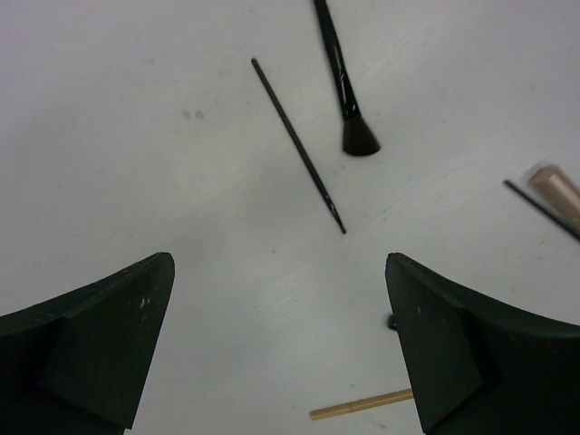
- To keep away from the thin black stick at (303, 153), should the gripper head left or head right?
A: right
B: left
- B
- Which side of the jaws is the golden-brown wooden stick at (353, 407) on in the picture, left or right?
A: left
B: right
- B
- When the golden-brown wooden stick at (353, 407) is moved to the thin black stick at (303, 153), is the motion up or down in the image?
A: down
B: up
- B
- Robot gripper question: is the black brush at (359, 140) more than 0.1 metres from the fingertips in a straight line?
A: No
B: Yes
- B
